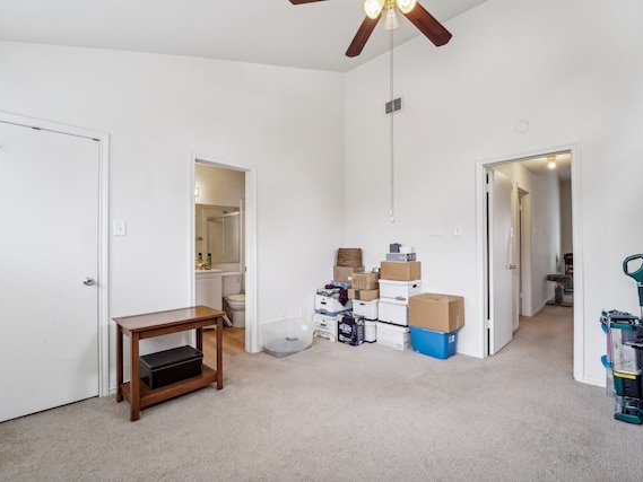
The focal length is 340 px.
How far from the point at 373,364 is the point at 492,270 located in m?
1.57

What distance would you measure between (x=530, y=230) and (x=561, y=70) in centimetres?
312

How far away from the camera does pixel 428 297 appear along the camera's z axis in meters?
3.62

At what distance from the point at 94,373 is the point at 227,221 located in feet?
10.5

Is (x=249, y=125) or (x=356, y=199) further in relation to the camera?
(x=356, y=199)

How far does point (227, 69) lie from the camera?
343 cm

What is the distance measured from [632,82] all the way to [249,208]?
3.47 m

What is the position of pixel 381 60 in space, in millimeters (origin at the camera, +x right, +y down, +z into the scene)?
(754, -2274, 4240)

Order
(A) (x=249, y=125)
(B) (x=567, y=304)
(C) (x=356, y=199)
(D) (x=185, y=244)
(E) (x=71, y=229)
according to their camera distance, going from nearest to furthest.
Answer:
1. (E) (x=71, y=229)
2. (D) (x=185, y=244)
3. (A) (x=249, y=125)
4. (C) (x=356, y=199)
5. (B) (x=567, y=304)

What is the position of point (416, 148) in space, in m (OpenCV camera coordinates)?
(1.11, -1.08, 3.94)

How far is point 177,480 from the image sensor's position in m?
1.67

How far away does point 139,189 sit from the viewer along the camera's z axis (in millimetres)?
2812

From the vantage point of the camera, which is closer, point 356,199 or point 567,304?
point 356,199

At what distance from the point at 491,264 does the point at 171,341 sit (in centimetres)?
320

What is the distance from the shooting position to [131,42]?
2.63 m

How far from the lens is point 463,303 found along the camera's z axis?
3555 millimetres

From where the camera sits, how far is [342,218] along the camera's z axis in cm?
468

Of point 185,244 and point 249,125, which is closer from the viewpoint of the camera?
point 185,244

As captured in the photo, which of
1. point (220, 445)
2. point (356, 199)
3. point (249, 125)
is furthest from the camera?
point (356, 199)

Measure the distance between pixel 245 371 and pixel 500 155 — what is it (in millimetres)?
3178

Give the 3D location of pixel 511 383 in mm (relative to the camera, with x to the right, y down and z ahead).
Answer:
(1583, 1187, 2811)

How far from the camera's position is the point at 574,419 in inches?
88.1

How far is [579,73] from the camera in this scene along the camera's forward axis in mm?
2818
